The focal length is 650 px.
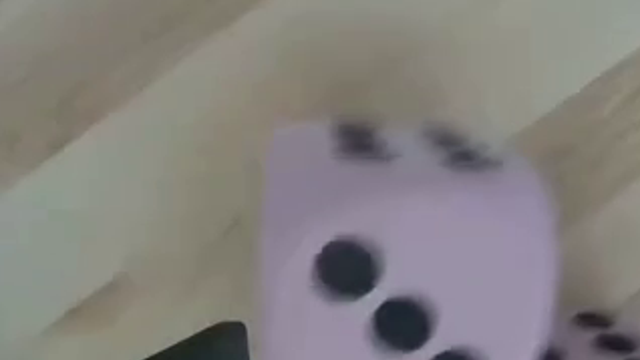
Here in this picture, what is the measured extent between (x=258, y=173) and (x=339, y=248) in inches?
3.20

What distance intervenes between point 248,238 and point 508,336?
0.106 m

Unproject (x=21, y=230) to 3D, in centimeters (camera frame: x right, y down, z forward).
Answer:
(-9.8, 1.8, 23.2)

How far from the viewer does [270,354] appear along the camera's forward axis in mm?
164

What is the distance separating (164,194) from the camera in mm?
232

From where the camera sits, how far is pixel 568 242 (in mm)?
247

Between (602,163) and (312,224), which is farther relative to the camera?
(602,163)

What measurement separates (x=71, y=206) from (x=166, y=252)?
0.110ft

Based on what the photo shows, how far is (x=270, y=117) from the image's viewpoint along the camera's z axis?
0.227 meters

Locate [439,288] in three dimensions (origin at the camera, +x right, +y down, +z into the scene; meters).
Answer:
(0.030, 0.028, 0.161)

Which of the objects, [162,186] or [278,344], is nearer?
[278,344]

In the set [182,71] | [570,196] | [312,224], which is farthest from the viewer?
[570,196]

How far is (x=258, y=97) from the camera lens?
0.740ft

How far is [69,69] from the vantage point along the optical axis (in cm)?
22.0

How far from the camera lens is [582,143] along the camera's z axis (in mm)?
237

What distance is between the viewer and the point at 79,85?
221mm

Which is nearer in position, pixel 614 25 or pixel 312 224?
pixel 312 224

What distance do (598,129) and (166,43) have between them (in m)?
0.155

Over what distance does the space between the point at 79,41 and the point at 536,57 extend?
0.492 feet

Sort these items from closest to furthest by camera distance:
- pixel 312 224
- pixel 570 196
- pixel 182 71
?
pixel 312 224
pixel 182 71
pixel 570 196

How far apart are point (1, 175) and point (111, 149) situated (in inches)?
1.39

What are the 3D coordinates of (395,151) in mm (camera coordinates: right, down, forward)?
(21, -7, 175)

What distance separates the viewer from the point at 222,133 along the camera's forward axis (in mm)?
228
